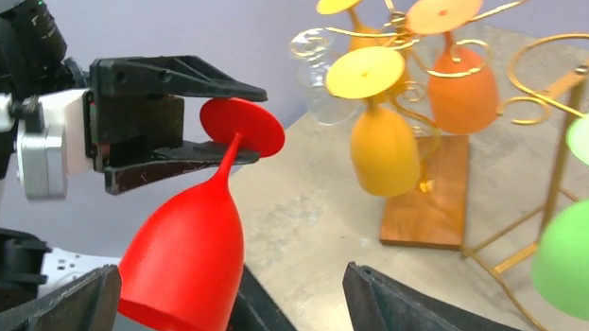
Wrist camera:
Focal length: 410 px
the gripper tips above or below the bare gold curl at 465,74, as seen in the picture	Below.
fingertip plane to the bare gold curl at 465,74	34.5 cm.
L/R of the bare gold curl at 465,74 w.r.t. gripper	Right.
